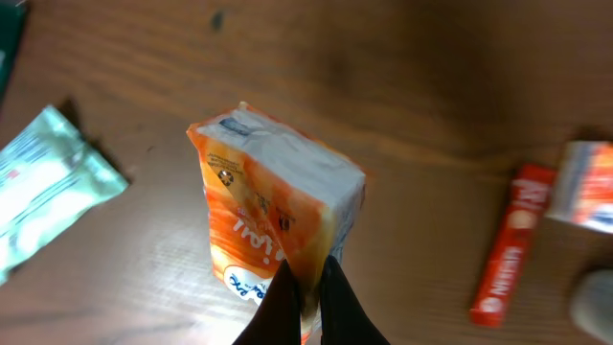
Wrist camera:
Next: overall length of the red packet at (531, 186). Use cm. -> ~15.5 cm.
